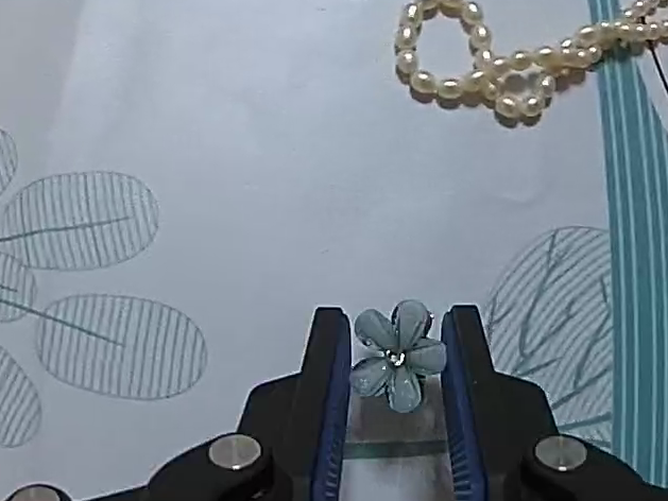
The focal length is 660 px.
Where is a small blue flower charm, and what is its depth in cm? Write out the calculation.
Pixel: (396, 355)
Endpoints: (397, 413), (400, 302)
Size in pixels = √((400 − 397)² + (413 − 302)²) = 111 px
Actual size ≈ 2.3 cm
Distance from the camera = focal length × actual size ÷ size in pixels = 660 × 2.3 ÷ 111 = 13.7 cm
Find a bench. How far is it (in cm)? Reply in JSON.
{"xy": [174, 136], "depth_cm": 14.9}
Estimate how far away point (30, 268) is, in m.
0.134
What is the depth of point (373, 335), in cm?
12.9
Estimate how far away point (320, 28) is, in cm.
16.3
